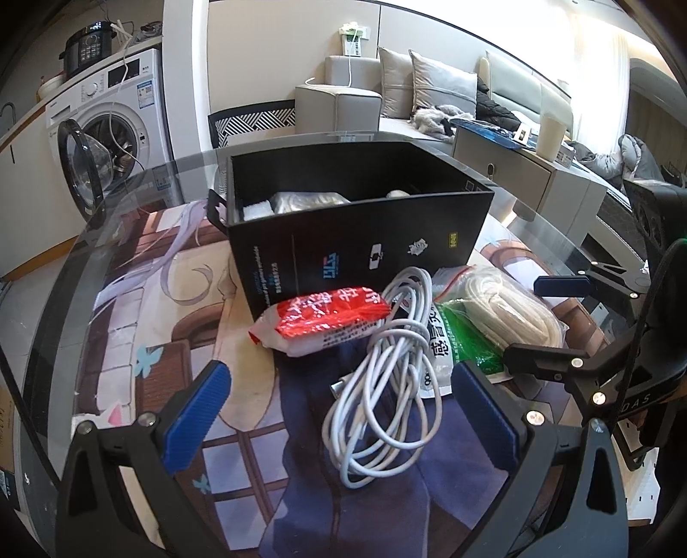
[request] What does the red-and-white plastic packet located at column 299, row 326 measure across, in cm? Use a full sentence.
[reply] The red-and-white plastic packet located at column 299, row 326 measures 2.3 cm across.
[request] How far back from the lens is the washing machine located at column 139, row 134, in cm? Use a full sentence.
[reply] The washing machine located at column 139, row 134 is at a depth of 70.0 cm.
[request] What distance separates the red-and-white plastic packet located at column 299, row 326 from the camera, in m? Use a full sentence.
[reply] From where the picture was taken, the red-and-white plastic packet located at column 299, row 326 is about 0.099 m away.
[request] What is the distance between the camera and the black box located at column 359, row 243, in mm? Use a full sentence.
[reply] In camera coordinates, the black box located at column 359, row 243 has a depth of 148 mm.
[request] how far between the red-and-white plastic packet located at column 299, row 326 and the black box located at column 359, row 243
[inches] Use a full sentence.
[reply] The 3D distance between the red-and-white plastic packet located at column 299, row 326 and the black box located at column 359, row 243 comes to 2.7 in.
